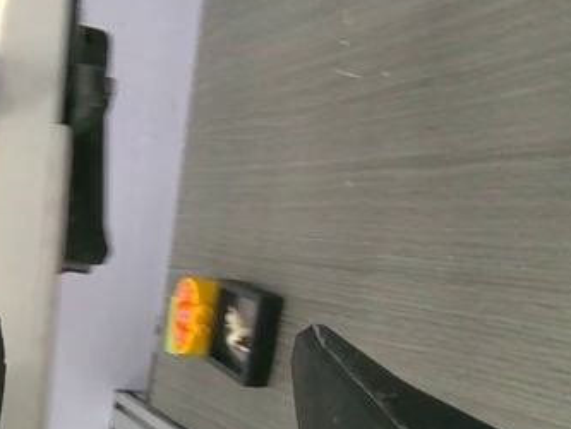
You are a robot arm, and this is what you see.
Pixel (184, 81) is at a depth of 76 centimetres.
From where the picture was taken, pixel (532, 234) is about 38 centimetres away.
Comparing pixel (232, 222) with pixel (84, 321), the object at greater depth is pixel (84, 321).
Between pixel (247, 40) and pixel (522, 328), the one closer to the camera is pixel (522, 328).
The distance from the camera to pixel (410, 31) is 48 centimetres.
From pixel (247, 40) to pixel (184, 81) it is 13 centimetres.
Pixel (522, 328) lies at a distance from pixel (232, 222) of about 30 centimetres.
